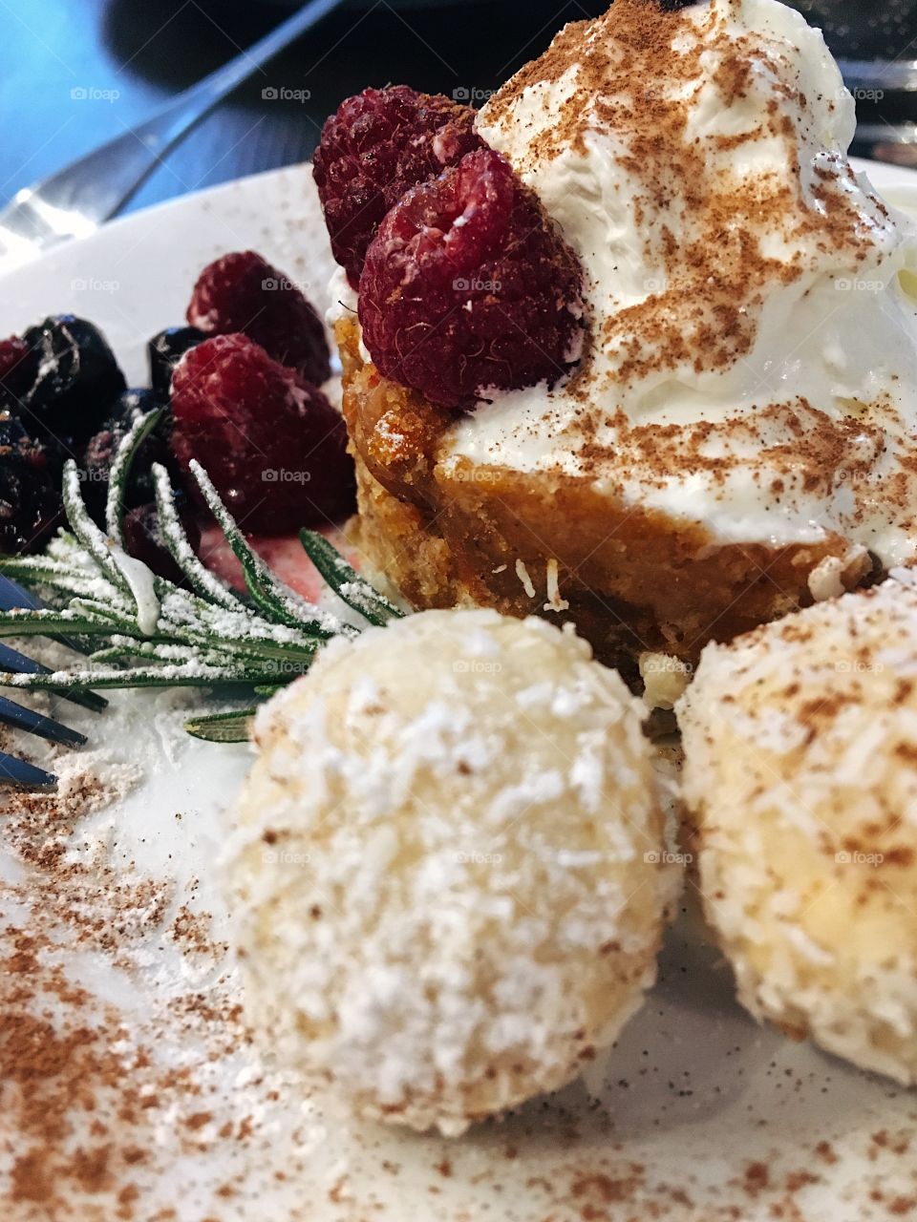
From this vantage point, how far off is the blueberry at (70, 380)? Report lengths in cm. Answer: Approx. 17.3 centimetres
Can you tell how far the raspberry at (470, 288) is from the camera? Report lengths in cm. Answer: Approx. 13.4 centimetres
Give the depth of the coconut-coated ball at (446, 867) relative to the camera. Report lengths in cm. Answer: Approx. 11.0 centimetres
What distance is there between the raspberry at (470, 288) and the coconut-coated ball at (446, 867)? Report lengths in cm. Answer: Approx. 4.8 centimetres
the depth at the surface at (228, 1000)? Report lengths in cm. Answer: Approx. 12.7 centimetres
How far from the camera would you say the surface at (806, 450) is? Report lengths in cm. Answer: Approx. 13.4 centimetres
